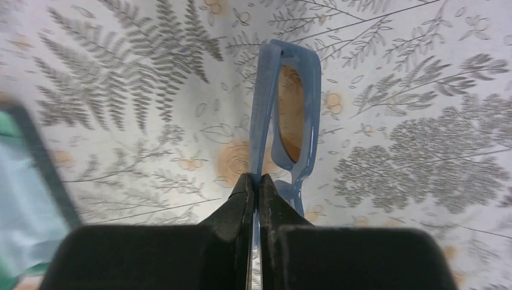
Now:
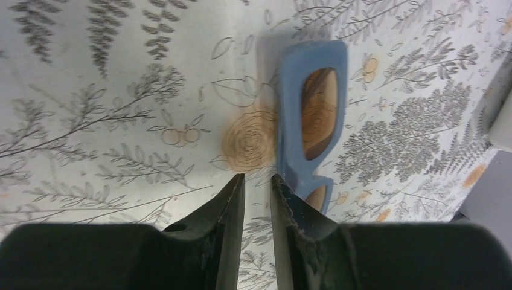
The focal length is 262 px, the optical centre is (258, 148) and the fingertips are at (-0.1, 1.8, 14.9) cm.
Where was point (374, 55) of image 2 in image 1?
[333, 91]
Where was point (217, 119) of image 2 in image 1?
[210, 153]
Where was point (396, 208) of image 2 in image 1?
[467, 248]
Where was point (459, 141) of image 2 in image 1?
out of view
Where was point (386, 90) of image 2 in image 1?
[365, 117]
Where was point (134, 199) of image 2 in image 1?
[173, 203]
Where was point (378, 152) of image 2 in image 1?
[390, 177]
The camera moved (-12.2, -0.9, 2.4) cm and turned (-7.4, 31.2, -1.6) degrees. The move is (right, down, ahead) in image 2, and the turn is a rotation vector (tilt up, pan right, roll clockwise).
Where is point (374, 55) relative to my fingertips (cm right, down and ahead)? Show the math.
In image 1: (333, 91)
Lens distortion: small
Corrected for the turn = (333, 91) rotated by (7.4, -31.2, 1.6) degrees = (189, 54)
Disparity in x = 189 - 374 = -185 px
Pixels from centre = 189 - 258 = -69 px
Depth = (focal length * move right - pixels from centre * move ahead) / disparity = (262 * (-12.2) - (-69) * 2.4) / (-185) = (-3196.4 - (-165.6)) / (-185) = -3030.8 / (-185) = 16.4 cm
Right of the camera = (x - centre x) * depth / focal length = (374 - 258) * 16.4 / 262 = 7.3 cm
Down from the camera = (y - centre y) * depth / focal length = (55 - 148) * 16.4 / 262 = -5.8 cm
Offset = (right, down, depth) - fingertips = (7.3, -5.8, 16.4) - (-0.1, 1.8, 14.9) = (7.4, -7.6, 1.5) cm
Between the fingers? no
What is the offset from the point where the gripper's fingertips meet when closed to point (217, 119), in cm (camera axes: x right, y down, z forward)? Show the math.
In image 1: (210, 153)
Lens distortion: small
Corrected for the turn = (210, 153) rotated by (7.4, -31.2, 1.6) degrees = (25, 110)
Disparity in x = 25 - 217 = -192 px
Pixels from centre = 25 - 258 = -233 px
Depth = (focal length * move right - pixels from centre * move ahead) / disparity = (262 * (-12.2) - (-233) * 2.4) / (-192) = (-3196.4 - (-559.2)) / (-192) = -2637.2 / (-192) = 13.7 cm
Right of the camera = (x - centre x) * depth / focal length = (217 - 258) * 13.7 / 262 = -2.1 cm
Down from the camera = (y - centre y) * depth / focal length = (119 - 148) * 13.7 / 262 = -1.5 cm
Offset = (right, down, depth) - fingertips = (-2.1, -1.5, 13.7) - (-0.1, 1.8, 14.9) = (-2.0, -3.3, -1.2) cm
Between the fingers? no
